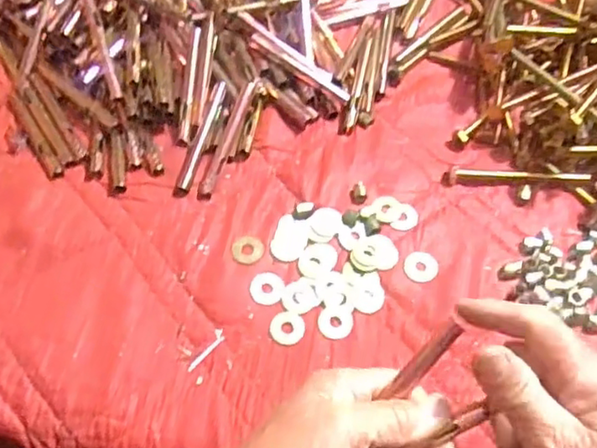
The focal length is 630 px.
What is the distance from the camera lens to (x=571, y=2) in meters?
0.528

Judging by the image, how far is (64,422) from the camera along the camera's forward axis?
36.7 centimetres

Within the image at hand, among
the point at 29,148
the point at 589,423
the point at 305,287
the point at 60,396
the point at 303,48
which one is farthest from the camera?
the point at 303,48

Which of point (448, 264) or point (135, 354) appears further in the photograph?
point (448, 264)

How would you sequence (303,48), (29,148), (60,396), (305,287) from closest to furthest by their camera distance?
1. (60,396)
2. (305,287)
3. (29,148)
4. (303,48)

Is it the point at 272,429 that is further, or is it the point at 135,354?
the point at 135,354

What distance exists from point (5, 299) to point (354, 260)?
0.225 m

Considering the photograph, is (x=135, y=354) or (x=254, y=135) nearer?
(x=135, y=354)

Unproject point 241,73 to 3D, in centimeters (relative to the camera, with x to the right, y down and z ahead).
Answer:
(-4.4, -11.7, 48.7)

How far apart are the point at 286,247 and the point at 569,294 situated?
0.192 m

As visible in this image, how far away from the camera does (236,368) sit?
389mm

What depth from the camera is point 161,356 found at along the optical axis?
0.387m

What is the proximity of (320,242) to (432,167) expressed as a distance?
11.0cm

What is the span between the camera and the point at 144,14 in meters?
0.503

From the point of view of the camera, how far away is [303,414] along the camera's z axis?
27.9cm

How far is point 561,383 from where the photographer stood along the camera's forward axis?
0.946 ft

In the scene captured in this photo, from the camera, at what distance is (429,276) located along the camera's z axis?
42.3 cm

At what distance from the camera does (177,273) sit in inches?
16.44

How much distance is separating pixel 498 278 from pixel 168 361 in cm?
22.4

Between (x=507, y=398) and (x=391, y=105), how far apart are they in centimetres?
28.5

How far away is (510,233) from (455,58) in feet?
0.552

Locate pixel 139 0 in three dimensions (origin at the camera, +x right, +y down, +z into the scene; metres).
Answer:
(-0.127, -0.178, 0.502)

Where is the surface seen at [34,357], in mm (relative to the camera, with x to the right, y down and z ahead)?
(-158, 80, 378)
